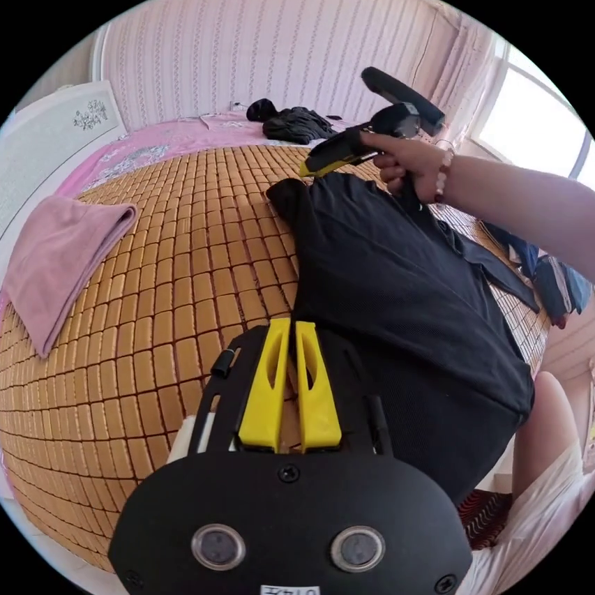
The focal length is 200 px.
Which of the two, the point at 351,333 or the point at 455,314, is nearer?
the point at 351,333

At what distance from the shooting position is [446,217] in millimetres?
447

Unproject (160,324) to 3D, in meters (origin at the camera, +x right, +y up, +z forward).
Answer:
(-0.142, -0.024, 0.173)

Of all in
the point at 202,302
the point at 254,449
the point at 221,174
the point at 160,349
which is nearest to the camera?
the point at 254,449

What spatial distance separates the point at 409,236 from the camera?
0.322 m

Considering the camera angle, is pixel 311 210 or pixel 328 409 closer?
pixel 328 409

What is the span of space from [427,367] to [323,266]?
0.167 meters

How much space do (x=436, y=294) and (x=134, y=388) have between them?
387mm

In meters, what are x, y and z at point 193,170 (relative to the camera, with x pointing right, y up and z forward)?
(-0.236, 0.299, 0.368)

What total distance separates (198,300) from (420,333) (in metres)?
0.253

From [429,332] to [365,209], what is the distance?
0.244 metres

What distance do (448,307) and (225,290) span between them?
301 millimetres

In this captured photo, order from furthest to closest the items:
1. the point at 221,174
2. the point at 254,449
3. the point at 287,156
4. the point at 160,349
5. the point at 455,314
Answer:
the point at 287,156, the point at 221,174, the point at 455,314, the point at 160,349, the point at 254,449

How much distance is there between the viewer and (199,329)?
0.574ft

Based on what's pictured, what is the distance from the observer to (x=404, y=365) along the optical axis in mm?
178

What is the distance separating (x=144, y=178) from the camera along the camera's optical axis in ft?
1.145

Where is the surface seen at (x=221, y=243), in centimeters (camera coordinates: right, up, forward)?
(-9.9, 7.2, 24.4)

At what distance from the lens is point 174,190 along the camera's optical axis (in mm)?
317

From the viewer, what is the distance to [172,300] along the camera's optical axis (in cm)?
19.2

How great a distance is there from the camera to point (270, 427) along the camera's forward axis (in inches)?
2.32

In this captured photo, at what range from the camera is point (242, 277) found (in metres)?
0.219

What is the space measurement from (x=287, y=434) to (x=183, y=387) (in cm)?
9.9
